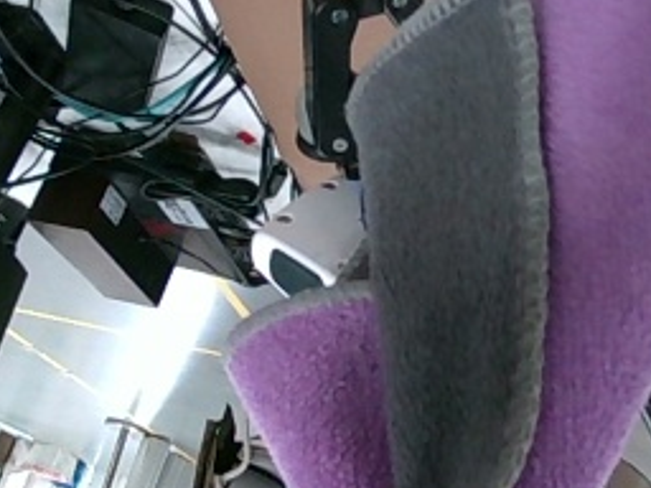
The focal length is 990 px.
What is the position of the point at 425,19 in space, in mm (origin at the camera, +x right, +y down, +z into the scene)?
(18, -40, 173)

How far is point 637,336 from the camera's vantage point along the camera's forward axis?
161 millimetres

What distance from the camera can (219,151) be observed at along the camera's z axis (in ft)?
3.707

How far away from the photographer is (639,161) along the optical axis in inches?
6.42

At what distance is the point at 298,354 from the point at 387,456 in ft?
0.080

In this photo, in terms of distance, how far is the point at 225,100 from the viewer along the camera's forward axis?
1016mm

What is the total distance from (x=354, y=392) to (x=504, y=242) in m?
0.038

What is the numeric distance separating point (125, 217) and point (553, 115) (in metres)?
1.115

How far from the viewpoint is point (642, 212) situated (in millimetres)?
162

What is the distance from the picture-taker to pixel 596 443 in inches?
6.25

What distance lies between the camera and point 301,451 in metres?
0.178

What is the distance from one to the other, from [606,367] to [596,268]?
17mm

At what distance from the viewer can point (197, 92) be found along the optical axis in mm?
986

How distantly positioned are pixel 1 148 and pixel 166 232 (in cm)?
28.8

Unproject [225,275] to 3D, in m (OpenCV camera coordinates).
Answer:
(-0.131, 0.043, 1.371)

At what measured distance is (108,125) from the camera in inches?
42.77

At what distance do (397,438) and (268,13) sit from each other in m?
0.715

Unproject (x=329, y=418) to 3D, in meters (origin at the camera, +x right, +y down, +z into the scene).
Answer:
(0.001, 0.031, 0.176)
